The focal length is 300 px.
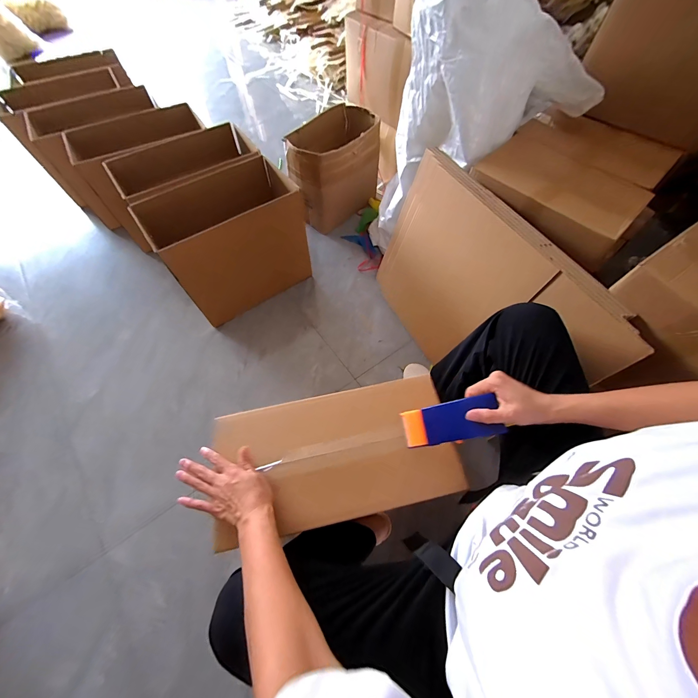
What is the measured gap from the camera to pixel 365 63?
1.11m

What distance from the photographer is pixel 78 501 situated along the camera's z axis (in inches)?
31.23

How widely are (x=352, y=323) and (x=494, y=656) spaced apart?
89.8cm

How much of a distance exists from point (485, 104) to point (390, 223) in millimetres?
381

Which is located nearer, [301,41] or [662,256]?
[662,256]

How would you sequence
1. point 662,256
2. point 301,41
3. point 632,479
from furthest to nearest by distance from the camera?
1. point 301,41
2. point 662,256
3. point 632,479

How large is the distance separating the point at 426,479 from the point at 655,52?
0.99 metres

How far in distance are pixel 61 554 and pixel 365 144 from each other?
4.872 ft

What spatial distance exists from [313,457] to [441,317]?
0.56 meters

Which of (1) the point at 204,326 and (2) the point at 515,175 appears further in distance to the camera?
(1) the point at 204,326

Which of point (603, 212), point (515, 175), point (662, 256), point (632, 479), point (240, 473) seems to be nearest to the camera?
point (632, 479)

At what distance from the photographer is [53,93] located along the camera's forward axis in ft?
3.58

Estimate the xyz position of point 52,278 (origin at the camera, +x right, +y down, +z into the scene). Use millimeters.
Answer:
(-1109, -264, 1111)

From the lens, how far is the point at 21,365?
94.8cm

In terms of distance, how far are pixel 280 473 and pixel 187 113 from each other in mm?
1228

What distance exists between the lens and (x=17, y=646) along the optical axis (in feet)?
2.08

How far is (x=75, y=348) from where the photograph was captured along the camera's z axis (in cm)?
97.4

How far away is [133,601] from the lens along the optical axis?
2.220ft

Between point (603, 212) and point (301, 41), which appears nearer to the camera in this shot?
point (603, 212)

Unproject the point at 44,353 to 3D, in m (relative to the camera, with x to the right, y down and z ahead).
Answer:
(-0.992, 0.016, 0.965)

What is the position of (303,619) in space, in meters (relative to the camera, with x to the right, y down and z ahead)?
(-0.045, 0.265, 0.291)

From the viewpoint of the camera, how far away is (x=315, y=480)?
470 mm

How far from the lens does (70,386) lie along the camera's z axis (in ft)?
3.00
